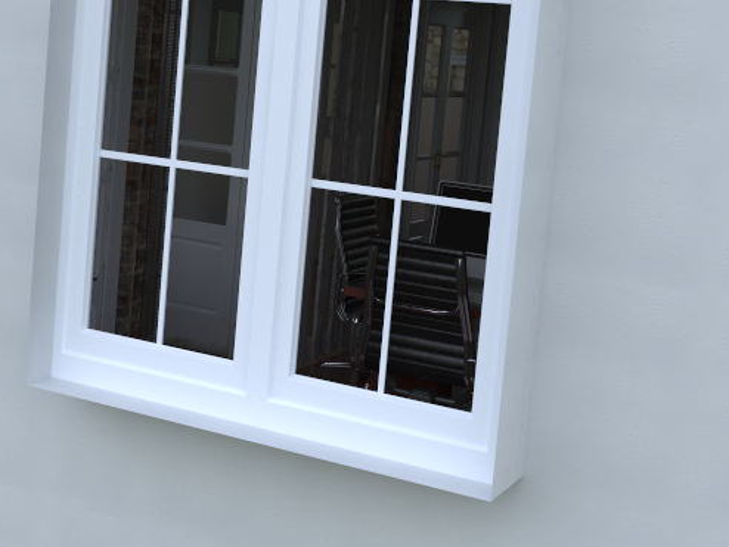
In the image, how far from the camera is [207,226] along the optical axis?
7325 millimetres

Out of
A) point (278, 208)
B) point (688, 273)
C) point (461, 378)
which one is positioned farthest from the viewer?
point (461, 378)

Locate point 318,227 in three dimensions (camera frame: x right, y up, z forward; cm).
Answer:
(-38, 38, 1074)

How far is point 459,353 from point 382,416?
73.6 inches

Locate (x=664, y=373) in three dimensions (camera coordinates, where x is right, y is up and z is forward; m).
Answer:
(0.76, -0.25, 3.43)

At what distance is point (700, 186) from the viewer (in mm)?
3336

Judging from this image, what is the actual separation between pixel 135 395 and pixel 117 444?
11.5 inches

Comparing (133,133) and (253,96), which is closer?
(133,133)

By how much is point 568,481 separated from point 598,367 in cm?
32

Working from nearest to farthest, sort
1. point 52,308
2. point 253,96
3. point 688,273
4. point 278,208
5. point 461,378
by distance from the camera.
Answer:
point 688,273
point 278,208
point 52,308
point 461,378
point 253,96

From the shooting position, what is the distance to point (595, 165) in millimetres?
3441

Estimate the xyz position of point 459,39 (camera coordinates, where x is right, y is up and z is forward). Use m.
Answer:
(0.65, 1.59, 8.82)

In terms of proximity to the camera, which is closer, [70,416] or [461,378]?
[70,416]

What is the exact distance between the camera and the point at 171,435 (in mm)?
4102

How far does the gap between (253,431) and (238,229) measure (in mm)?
3552

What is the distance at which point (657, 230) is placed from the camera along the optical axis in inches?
134

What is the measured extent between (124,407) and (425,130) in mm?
4959

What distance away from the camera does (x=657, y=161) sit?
337 cm

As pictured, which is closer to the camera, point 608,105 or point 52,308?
point 608,105

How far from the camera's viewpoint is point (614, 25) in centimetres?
337

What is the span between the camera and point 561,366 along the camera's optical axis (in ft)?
11.6

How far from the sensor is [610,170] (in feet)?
11.2

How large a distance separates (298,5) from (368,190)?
553 mm
